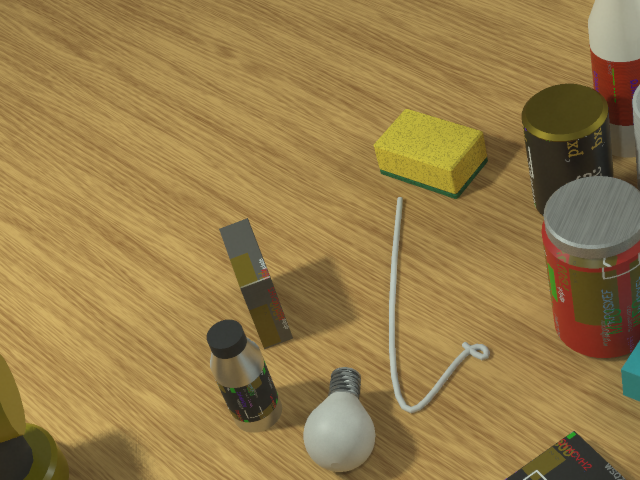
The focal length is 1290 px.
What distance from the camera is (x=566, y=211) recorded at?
988 mm

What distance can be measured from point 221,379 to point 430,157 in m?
0.315

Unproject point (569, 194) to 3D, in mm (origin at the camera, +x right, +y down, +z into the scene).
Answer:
(194, -35, 1000)

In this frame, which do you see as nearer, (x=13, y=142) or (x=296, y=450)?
(x=296, y=450)

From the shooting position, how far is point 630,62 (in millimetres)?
1124

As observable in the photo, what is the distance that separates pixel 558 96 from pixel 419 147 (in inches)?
6.11

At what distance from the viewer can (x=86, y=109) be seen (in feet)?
4.739

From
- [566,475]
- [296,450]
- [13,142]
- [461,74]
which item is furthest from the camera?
[13,142]

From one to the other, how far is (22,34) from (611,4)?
2.569 feet

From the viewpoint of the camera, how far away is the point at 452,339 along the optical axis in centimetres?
110.1

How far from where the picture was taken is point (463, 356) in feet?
3.544

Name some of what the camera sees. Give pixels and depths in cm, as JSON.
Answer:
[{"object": "jar", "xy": [594, 265], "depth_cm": 96.9}, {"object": "can", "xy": [565, 138], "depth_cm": 108.5}]

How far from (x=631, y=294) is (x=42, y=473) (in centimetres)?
49.5

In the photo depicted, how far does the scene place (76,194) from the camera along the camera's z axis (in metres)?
1.345

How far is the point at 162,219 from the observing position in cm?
128.9

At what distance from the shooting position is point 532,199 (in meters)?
1.195

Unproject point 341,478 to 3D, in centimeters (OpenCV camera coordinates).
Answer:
(1.7, 19.1, 102.8)

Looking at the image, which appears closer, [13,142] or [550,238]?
[550,238]
